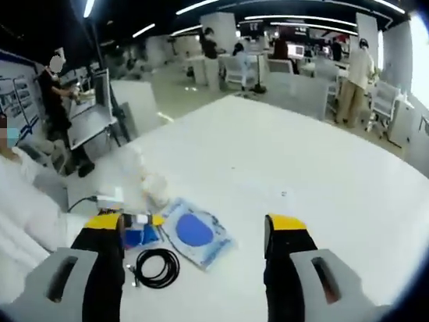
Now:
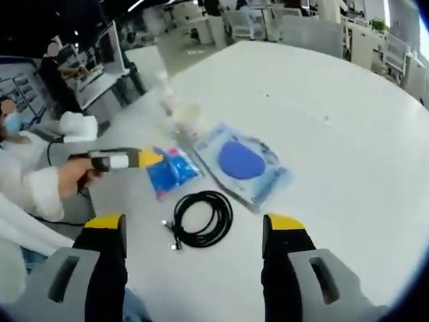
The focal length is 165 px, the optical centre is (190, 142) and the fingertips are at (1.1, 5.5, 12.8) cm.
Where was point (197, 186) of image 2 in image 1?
[156, 246]
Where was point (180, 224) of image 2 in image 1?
[140, 270]
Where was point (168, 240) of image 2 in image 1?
[130, 278]
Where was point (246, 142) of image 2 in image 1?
[200, 215]
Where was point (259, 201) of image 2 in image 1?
[206, 264]
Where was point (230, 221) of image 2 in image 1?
[177, 273]
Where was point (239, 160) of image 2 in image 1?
[192, 230]
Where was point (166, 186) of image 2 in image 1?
[133, 243]
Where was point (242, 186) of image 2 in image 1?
[193, 252]
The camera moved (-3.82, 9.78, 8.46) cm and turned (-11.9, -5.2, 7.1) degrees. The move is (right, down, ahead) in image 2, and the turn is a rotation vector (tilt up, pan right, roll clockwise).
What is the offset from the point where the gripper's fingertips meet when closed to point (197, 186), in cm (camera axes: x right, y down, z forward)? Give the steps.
Match in image 1: (156, 246)
Lens distortion: too large to triangulate
Depth ~ 33.2 cm
Right of the camera ~ 1.5 cm
Down from the camera ~ 9.1 cm
From the fingertips = (right, down, depth) - fingertips = (1.5, 9.1, 33.2) - (1.1, 5.5, 12.8) = (0.4, 3.6, 20.4) cm
Would the fingertips close on that exact spot? no
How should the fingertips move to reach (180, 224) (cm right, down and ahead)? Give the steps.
Match in image 1: (140, 270)
Lens distortion: too large to triangulate
Depth ~ 27.3 cm
Right of the camera ~ -1.8 cm
Down from the camera ~ 14.9 cm
From the fingertips = (right, down, depth) - fingertips = (-1.8, 14.9, 27.3) - (1.1, 5.5, 12.8) = (-2.9, 9.4, 14.5) cm
Would the fingertips close on that exact spot? no
